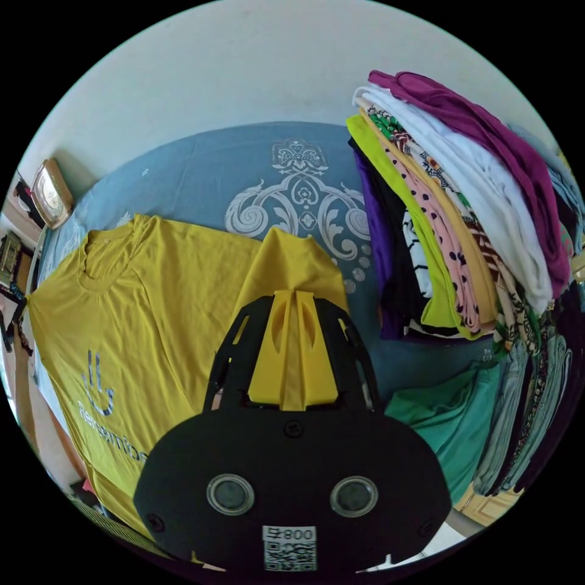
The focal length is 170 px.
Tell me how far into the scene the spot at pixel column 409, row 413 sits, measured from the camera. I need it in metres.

Estimated at 0.154 m.

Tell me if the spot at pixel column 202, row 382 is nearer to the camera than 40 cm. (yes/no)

Yes

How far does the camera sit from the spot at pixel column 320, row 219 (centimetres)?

The depth is 26.2 cm.

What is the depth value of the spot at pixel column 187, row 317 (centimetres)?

I'd say 21.8 cm.

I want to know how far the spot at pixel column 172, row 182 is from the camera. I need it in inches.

Somewhere near 11.0 in.

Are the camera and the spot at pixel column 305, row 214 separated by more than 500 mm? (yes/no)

No

